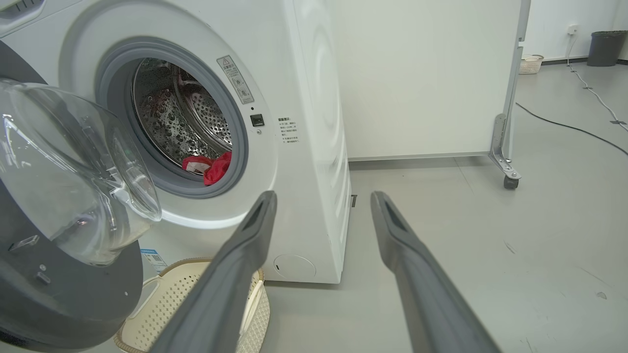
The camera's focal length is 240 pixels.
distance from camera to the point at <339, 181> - 69.0 centimeters.
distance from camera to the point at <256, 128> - 44.2 centimeters.
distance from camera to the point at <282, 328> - 58.5 centimeters.
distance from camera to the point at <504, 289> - 56.9 centimeters.
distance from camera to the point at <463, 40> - 77.3 centimeters.
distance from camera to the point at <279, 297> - 65.9 centimeters.
